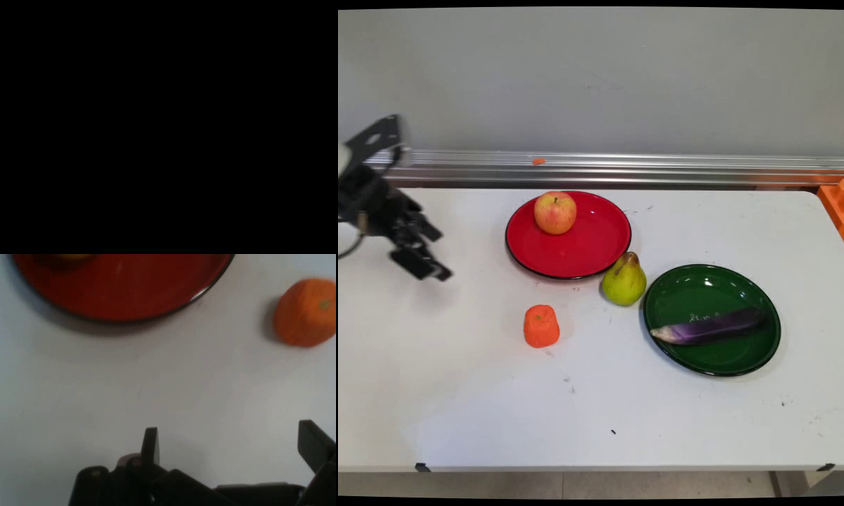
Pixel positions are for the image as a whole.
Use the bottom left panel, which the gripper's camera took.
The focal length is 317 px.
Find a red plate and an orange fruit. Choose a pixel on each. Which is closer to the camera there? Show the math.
Red plate: at (131, 285), depth: about 32.4 cm
Orange fruit: at (306, 312), depth: about 28.7 cm
Compare the depths: 28.7 < 32.4
Closer to the camera: orange fruit
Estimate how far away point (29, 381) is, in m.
0.31
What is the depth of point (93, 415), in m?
0.31
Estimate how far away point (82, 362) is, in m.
0.32
